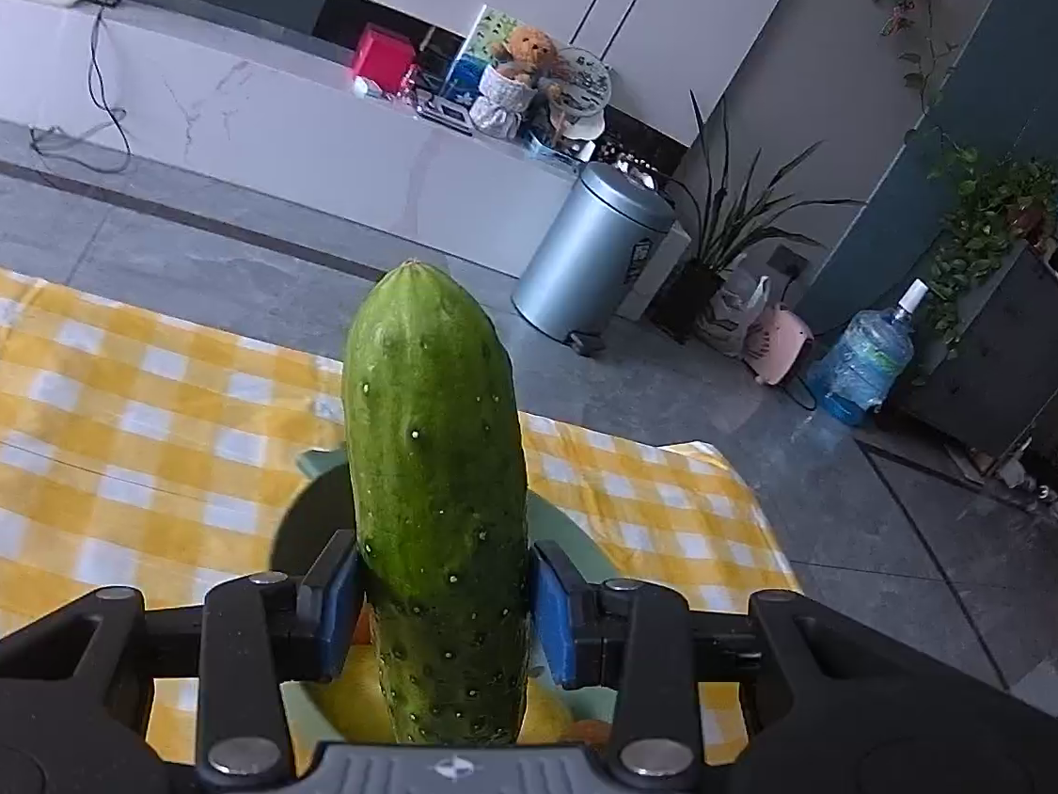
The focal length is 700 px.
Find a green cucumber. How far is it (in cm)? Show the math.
Location: (436, 470)
Edges: (354, 516), (528, 494)
Apparent span = √((528 - 354)² + (516 - 494)²) = 175 px
Actual span ≈ 3.3 cm
Depth = focal length × actual span / apparent span = 700 × 3.3 / 175 = 13.2 cm
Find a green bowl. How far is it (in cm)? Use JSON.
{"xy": [299, 519], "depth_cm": 30.9}
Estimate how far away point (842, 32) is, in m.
1.751
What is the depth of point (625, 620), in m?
0.105
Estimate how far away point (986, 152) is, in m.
1.999
